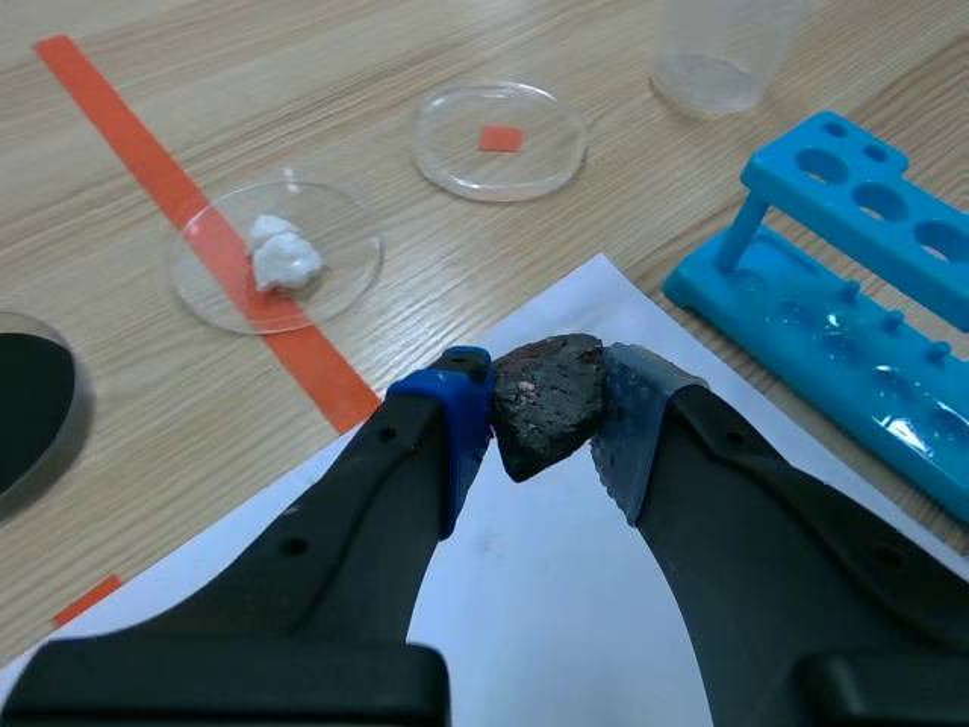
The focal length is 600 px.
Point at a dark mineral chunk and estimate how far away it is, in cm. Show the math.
Position in the image: (550, 405)
Endpoints: (494, 408), (603, 408)
Size in pixels = 603 − 494 = 109 px
Real size ≈ 2.2 cm
Distance from the camera = focal length × real size ÷ size in pixels = 600 × 2.2 ÷ 109 = 12.1 cm
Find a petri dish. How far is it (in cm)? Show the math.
Position in the image: (456, 114)
Endpoints: (414, 140), (586, 140)
Size in pixels = 586 − 414 = 172 px
Real size ≈ 9.0 cm
Distance from the camera = focal length × real size ÷ size in pixels = 600 × 9.0 ÷ 172 = 31.4 cm
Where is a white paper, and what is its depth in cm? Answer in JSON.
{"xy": [547, 606], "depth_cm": 18.9}
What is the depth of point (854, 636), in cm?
6.5
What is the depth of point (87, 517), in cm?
19.7
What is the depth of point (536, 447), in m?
0.116
